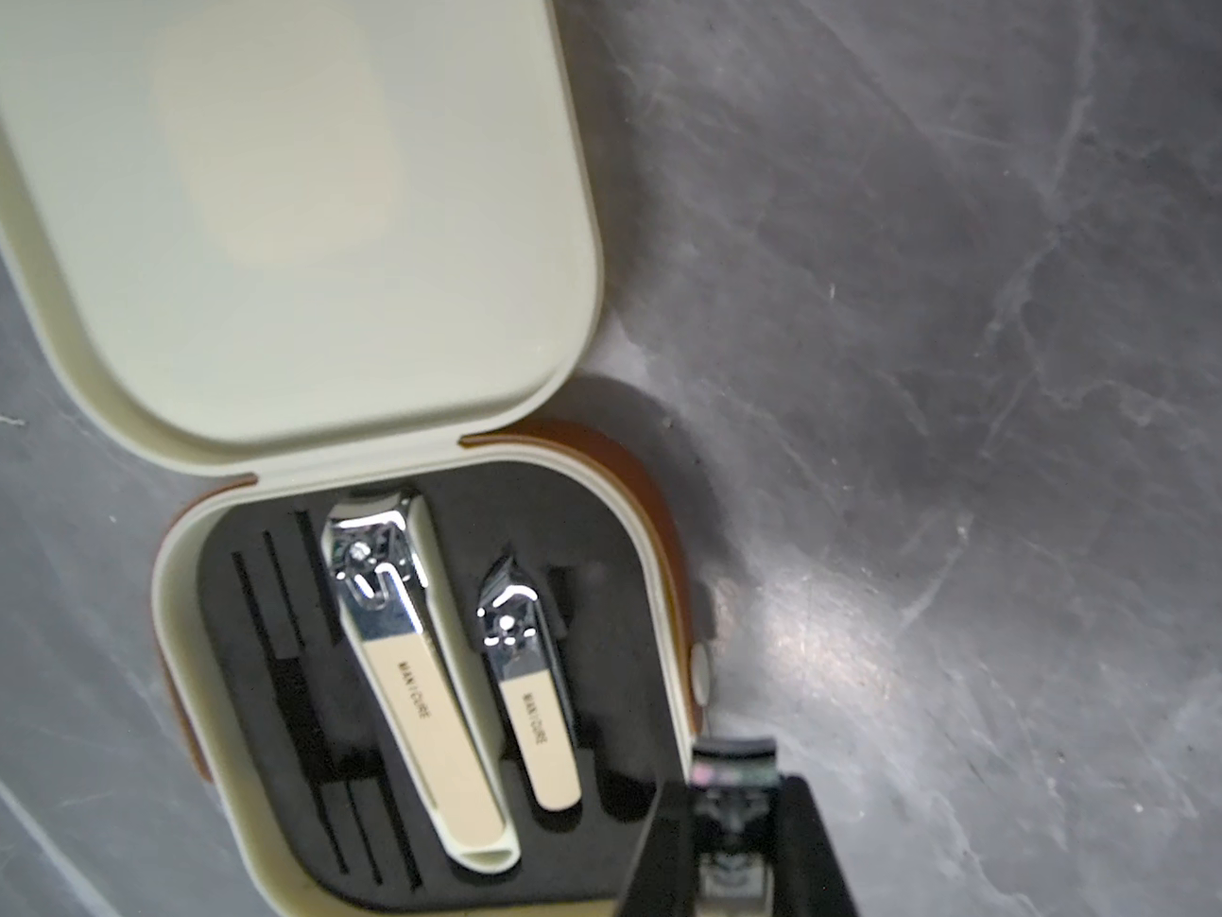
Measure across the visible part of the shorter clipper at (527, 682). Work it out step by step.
Actual span ≈ 5.8 cm
Edge pixels: (497, 560), (560, 813)
Apparent span = √((560 - 497)² + (813 - 560)²) = 261 px
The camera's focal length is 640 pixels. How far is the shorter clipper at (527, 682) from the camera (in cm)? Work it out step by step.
Depth = focal length · actual span / apparent span = 640 · 5.8 / 261 = 14.2 cm
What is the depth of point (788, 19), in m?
0.115
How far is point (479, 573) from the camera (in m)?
0.129
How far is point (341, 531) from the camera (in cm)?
12.3
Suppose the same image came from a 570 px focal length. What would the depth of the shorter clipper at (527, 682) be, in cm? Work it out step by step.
Depth = focal length · actual span / apparent span = 570 · 5.8 / 261 = 12.7 cm
